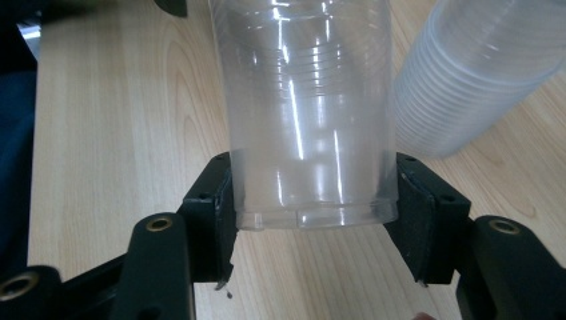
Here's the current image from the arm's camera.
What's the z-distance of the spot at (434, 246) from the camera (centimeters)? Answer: approx. 7.4 centimeters
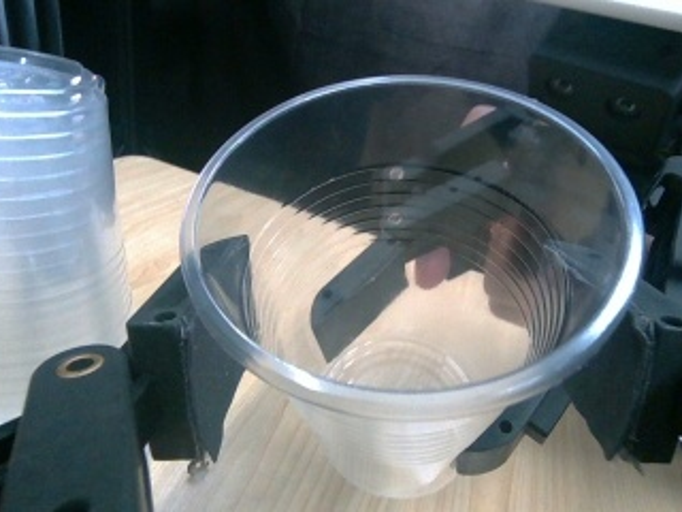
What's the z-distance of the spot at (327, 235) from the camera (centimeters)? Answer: approx. 13.1 centimeters
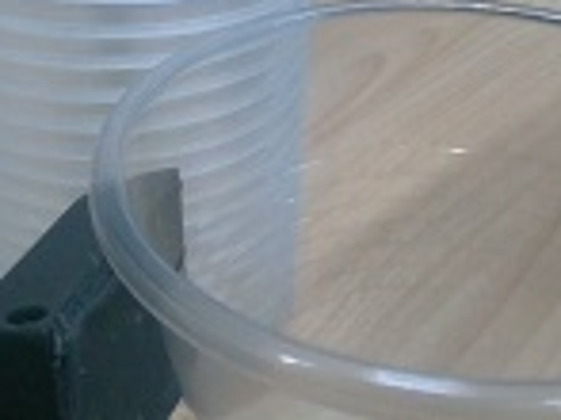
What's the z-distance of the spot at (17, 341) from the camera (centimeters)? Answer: approx. 6.8 centimeters
